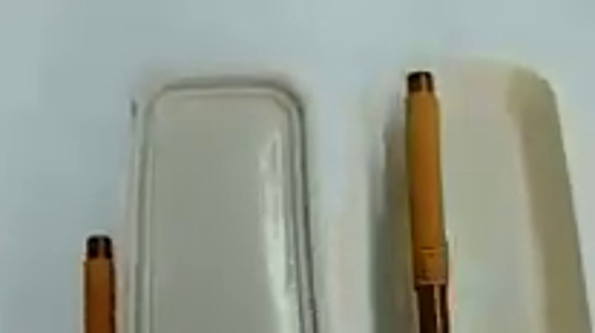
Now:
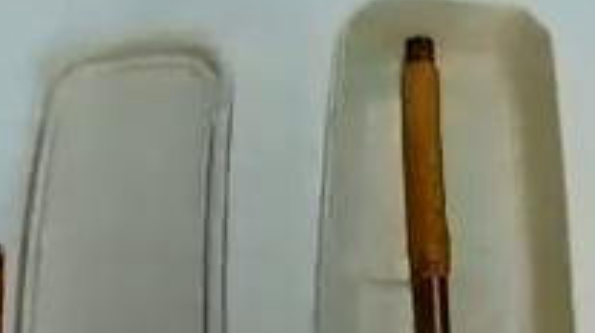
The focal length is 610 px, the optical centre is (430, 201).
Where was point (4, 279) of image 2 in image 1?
[116, 274]
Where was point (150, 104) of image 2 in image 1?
[238, 129]
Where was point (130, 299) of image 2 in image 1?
[237, 289]
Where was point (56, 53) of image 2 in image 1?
[141, 79]
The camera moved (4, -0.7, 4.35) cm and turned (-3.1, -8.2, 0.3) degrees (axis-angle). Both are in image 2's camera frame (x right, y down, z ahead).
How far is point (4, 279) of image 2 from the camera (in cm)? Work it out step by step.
Match in image 1: (116, 274)
Lens distortion: too large to triangulate
Depth: about 12.6 cm
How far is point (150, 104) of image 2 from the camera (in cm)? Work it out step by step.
Match in image 1: (238, 129)
Lens distortion: too large to triangulate
Depth: about 14.8 cm
